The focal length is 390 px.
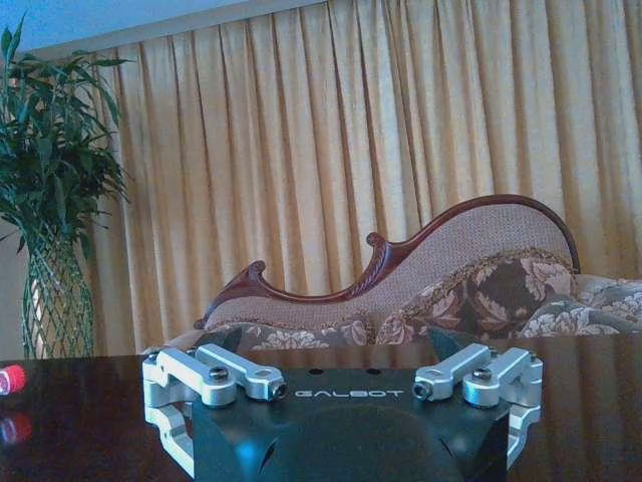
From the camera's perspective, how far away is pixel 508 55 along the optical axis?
7.005 feet

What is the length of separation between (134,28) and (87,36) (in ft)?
0.920

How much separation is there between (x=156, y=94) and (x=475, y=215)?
6.802ft

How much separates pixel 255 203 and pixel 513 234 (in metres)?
1.438

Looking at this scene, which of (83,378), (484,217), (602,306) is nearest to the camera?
(83,378)

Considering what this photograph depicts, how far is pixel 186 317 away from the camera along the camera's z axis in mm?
2530

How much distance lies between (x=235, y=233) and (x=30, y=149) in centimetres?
110.6

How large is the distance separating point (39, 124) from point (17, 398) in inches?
70.69

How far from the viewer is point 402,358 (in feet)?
1.622

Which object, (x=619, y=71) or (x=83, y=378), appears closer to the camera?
(x=83, y=378)

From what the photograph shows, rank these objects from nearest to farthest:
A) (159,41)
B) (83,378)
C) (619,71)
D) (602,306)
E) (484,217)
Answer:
1. (83,378)
2. (602,306)
3. (484,217)
4. (619,71)
5. (159,41)

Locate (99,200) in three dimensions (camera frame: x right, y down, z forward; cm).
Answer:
(-142.6, -28.5, 256.6)

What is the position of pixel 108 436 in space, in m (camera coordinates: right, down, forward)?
(-0.201, 0.187, 0.377)

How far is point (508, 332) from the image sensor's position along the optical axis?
52.69 inches

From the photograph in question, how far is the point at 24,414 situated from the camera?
0.453 m

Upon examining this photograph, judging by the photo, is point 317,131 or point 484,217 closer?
point 484,217

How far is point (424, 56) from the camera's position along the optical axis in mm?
2208

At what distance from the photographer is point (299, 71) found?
7.625 feet

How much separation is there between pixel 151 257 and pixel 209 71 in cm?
123.2

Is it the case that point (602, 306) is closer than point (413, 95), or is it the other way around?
point (602, 306)

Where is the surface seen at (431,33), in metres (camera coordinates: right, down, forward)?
(0.650, -1.186, 2.203)

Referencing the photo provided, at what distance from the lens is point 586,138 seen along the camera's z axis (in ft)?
6.773

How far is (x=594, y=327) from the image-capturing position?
93.0cm
